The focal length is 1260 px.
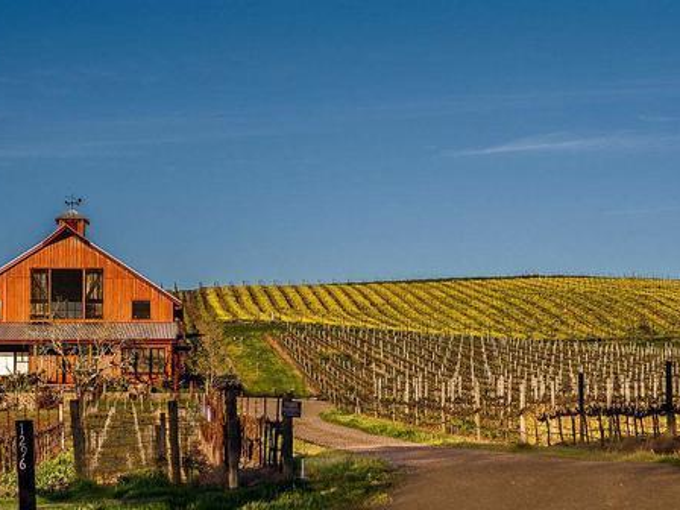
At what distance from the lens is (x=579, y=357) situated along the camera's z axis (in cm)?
7419

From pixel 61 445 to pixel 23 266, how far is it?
36914 millimetres

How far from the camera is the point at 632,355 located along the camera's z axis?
76.9 meters

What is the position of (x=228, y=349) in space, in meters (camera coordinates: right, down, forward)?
(-7.00, 5.96, 79.06)

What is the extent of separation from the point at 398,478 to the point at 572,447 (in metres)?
13.5

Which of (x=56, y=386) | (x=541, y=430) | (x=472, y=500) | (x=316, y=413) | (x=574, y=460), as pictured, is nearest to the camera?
(x=472, y=500)

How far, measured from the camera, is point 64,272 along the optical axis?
72.8 m

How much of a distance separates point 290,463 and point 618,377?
39.3 metres

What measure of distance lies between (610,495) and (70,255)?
188ft

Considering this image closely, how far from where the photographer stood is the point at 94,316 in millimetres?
72467

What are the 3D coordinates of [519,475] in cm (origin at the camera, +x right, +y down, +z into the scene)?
(299, 367, 2080)

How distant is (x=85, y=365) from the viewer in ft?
213

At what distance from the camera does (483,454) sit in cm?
2656

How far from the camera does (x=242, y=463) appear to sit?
93.6 feet

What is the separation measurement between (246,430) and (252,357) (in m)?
45.6

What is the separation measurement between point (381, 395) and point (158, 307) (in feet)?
64.6

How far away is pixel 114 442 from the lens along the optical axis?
40521mm

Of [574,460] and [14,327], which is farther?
[14,327]

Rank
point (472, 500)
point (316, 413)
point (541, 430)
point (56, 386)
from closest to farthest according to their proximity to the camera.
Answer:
point (472, 500)
point (541, 430)
point (316, 413)
point (56, 386)

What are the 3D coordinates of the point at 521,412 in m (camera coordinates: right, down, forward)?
(6.28, 5.44, 43.40)

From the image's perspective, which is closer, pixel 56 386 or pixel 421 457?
pixel 421 457

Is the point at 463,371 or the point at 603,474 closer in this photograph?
the point at 603,474

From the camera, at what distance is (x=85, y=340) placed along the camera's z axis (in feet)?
228
